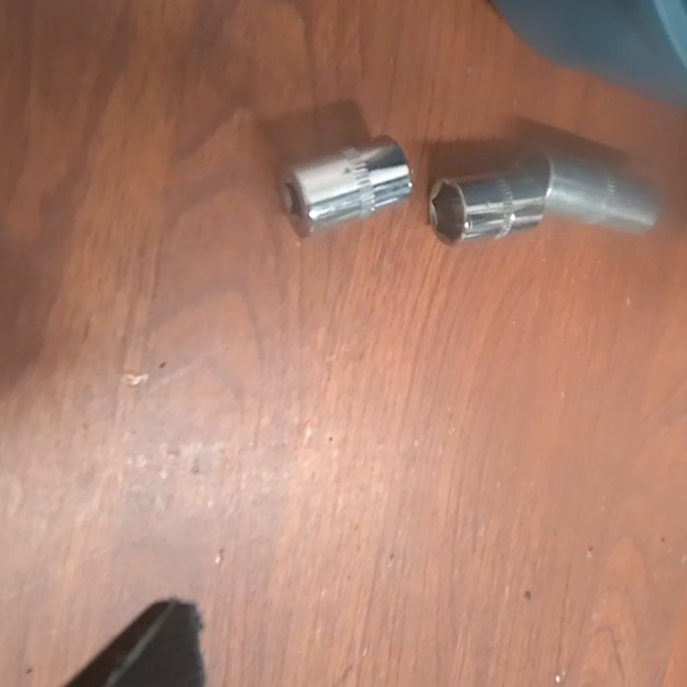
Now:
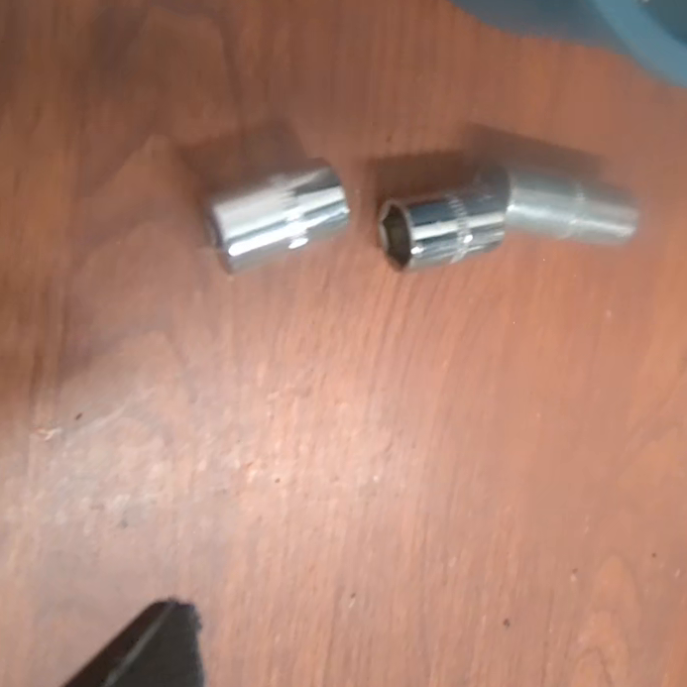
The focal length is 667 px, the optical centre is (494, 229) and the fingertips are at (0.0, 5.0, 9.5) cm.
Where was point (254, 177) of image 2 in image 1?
[327, 150]
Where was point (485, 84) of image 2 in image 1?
[525, 79]
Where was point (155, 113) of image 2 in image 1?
[242, 88]
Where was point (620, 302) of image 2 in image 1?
[638, 291]
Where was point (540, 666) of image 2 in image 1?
[557, 641]
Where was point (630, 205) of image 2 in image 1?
[653, 198]
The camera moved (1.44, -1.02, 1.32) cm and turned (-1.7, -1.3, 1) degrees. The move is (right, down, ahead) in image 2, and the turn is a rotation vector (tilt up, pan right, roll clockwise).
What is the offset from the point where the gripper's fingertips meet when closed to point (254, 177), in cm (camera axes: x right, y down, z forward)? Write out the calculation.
Match in image 1: (327, 150)
Lens distortion: small
With the camera's turn undone = (327, 150) rotated by (1.7, 1.3, -1) degrees = (341, 133)
Disparity in x = 341 - 254 = 87 px
Pixels from centre = 341 - 494 = -153 px
Depth = (focal length × move right - pixels from centre × move ahead) / disparity = (667 × 1.44 - (-153) × 1.32) / 87 = (960.48 - (-201.96)) / 87 = 1162.44 / 87 = 13.4 cm
Right of the camera = (x - centre x) × depth / focal length = (254 - 494) × 13.4 / 667 = -4.8 cm
Down from the camera = (y - centre y) × depth / focal length = (177 - 229) × 13.4 / 667 = -1.0 cm
Offset = (right, down, depth) - fingertips = (-4.8, -1.0, 13.4) - (0.0, 5.0, 9.5) = (-4.8, -6.0, 3.9) cm
Between the fingers? no
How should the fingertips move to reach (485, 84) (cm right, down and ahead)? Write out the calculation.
Match in image 1: (525, 79)
Lens distortion: small
With the camera's turn undone = (525, 79) rotated by (1.7, 1.3, -1) degrees = (538, 57)
Disparity in x = 538 - 485 = 53 px
Pixels from centre = 538 - 494 = 44 px
Depth = (focal length × move right - pixels from centre × move ahead) / disparity = (667 × 1.44 - 44 × 1.32) / 53 = (960.48 - 58.08) / 53 = 902.4 / 53 = 17.0 cm
Right of the camera ≈ -0.2 cm
Down from the camera ≈ -3.4 cm
Offset = (right, down, depth) - fingertips = (-0.2, -3.4, 17.0) - (0.0, 5.0, 9.5) = (-0.2, -8.4, 7.5) cm
Between the fingers? no
